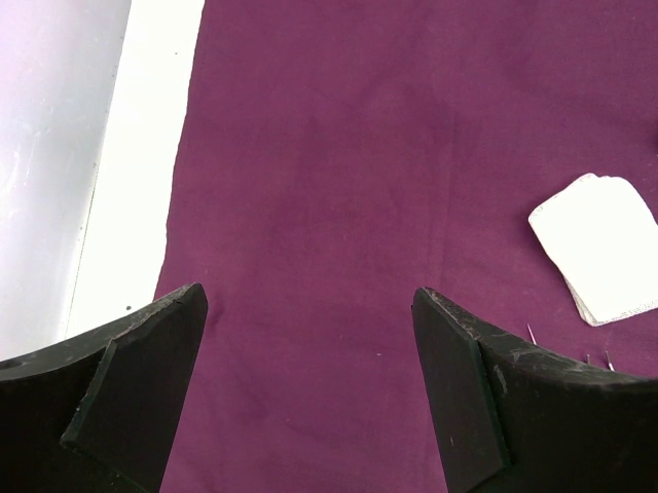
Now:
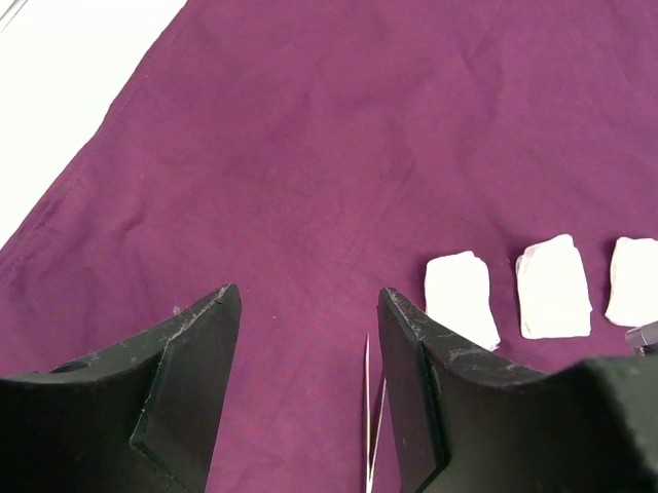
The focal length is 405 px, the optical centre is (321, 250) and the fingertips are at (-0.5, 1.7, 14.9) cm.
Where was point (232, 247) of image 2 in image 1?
[308, 298]
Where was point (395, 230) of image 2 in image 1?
[474, 199]
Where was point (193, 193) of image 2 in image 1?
[253, 265]
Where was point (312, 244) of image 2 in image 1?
[384, 260]
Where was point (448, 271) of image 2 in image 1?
[565, 212]
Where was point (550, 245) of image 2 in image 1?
out of view
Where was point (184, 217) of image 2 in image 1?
[255, 290]
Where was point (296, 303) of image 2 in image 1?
[396, 329]
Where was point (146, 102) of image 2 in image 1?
[187, 207]
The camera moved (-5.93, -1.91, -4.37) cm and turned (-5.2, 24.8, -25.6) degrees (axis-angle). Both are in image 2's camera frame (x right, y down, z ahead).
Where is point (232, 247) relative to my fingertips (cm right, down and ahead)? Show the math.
Match in image 1: (308, 298)
Lens distortion: small
Corrected for the turn = (308, 298) rotated by (5.2, -24.8, 25.6) degrees = (110, 212)
Shift in x = 110 - 232 = -122 px
Pixels from centre = 110 - 321 = -211 px
Depth = (focal length * move right - pixels from centre * move ahead) / shift = (405 * (-5.93) - (-211) * (-4.37)) / (-122) = (-2401.65 - 922.07) / (-122) = -3323.72 / (-122) = 27.2 cm
Right of the camera = (x - centre x) * depth / focal length = (232 - 321) * 27.2 / 405 = -6.0 cm
Down from the camera = (y - centre y) * depth / focal length = (247 - 250) * 27.2 / 405 = -0.2 cm
From the fingertips = (right, down, depth) - fingertips = (-6.0, -0.2, 27.2) - (-0.5, 1.7, 14.9) = (-5.5, -1.9, 12.3) cm
Would the fingertips close on that exact spot? no
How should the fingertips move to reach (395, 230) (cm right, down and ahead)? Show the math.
Match in image 1: (474, 199)
Lens distortion: small
Corrected for the turn = (474, 199) rotated by (5.2, -24.8, 25.6) degrees = (312, 196)
Shift in x = 312 - 395 = -83 px
Pixels from centre = 312 - 321 = -9 px
Depth = (focal length * move right - pixels from centre * move ahead) / shift = (405 * (-5.93) - (-9) * (-4.37)) / (-83) = (-2401.65 - 39.33) / (-83) = -2440.98 / (-83) = 29.4 cm
Right of the camera = (x - centre x) * depth / focal length = (395 - 321) * 29.4 / 405 = 5.4 cm
Down from the camera = (y - centre y) * depth / focal length = (230 - 250) * 29.4 / 405 = -1.5 cm
From the fingertips = (right, down, depth) - fingertips = (5.4, -1.5, 29.4) - (-0.5, 1.7, 14.9) = (5.9, -3.2, 14.5) cm
Would the fingertips close on that exact spot? no
